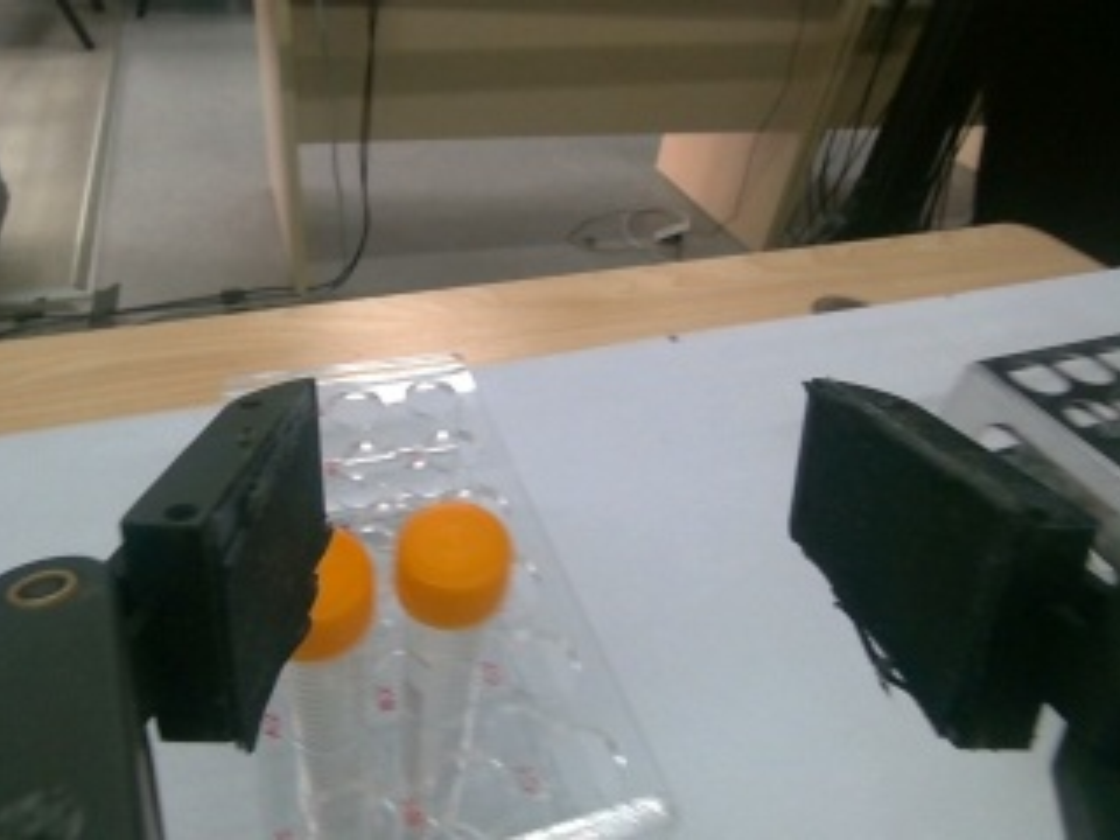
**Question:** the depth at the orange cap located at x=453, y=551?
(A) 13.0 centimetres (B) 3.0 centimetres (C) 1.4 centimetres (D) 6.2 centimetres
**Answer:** (A)

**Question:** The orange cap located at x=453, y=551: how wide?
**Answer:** 1.9 centimetres

